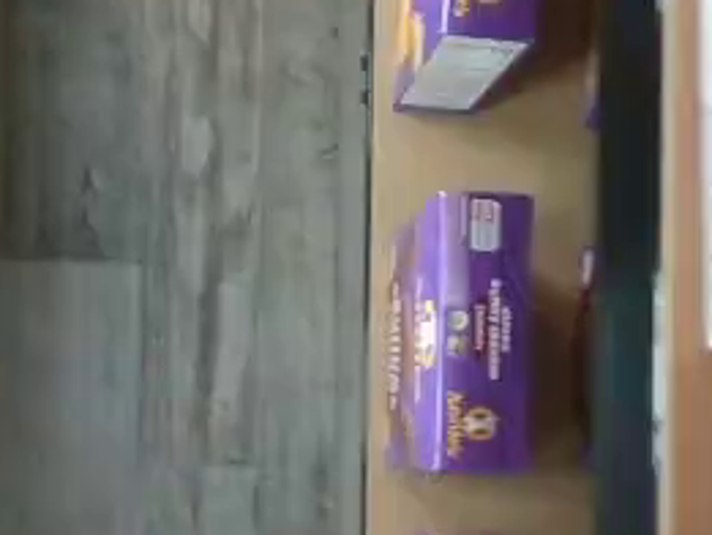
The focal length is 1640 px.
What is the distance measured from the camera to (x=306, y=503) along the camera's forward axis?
1.041 metres

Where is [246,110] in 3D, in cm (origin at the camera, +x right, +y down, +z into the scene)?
(-6.8, -9.9, 106.5)

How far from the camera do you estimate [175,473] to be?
103.7 centimetres

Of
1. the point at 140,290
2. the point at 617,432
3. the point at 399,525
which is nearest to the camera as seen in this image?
the point at 617,432

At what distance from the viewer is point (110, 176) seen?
1.054m

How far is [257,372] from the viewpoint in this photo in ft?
3.440

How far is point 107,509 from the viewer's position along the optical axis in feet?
3.383

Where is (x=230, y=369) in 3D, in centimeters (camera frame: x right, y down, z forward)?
(-7.8, 6.4, 104.7)

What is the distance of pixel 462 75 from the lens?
0.900m

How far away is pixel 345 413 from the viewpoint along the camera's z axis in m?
1.050

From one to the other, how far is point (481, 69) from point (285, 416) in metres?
0.282

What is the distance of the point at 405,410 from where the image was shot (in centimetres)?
88.9

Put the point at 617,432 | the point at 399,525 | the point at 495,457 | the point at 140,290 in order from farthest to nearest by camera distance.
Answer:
the point at 140,290
the point at 399,525
the point at 495,457
the point at 617,432

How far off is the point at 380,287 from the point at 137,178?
6.83 inches

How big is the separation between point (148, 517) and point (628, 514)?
2.268 ft

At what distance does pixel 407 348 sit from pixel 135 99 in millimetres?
281

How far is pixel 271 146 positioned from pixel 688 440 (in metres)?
0.742

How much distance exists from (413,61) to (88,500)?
1.123 ft

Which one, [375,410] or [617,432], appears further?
[375,410]

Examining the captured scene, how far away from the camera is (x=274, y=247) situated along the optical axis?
1058 millimetres

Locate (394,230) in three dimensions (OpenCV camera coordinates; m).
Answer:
(0.023, -0.022, 0.996)

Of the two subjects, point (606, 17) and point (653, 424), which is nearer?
point (653, 424)

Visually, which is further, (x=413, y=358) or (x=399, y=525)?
(x=399, y=525)
